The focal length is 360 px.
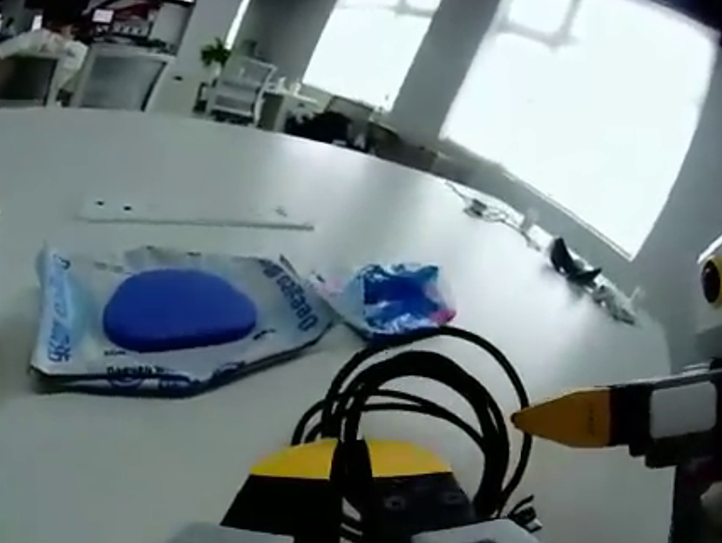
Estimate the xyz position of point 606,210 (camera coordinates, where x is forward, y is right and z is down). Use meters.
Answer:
(1.820, 1.517, -0.391)

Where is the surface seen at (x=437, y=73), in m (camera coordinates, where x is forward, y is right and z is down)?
(2.675, 0.663, -1.680)

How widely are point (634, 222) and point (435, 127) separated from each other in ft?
5.534

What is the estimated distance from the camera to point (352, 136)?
2.670m

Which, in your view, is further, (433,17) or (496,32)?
(433,17)

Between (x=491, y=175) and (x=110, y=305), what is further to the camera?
(x=491, y=175)

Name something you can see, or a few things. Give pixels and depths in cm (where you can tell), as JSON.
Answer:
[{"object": "flat clear pouch", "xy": [169, 315]}, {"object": "smaller blue packet", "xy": [398, 295], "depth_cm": 35.4}, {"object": "long white table", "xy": [271, 176], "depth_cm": 58.4}]

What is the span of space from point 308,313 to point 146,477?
6.59 inches

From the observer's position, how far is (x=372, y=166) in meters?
1.027

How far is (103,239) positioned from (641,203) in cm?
238.4

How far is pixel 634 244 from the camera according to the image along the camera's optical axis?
1682mm

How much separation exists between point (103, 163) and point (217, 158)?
210 millimetres

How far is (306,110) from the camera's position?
2.930 meters

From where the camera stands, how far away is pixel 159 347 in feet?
0.626

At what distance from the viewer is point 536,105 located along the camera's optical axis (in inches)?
83.33

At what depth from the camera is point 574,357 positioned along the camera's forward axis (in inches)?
18.08

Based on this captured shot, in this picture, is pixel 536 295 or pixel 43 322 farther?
pixel 536 295

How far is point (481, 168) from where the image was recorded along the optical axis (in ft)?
7.910
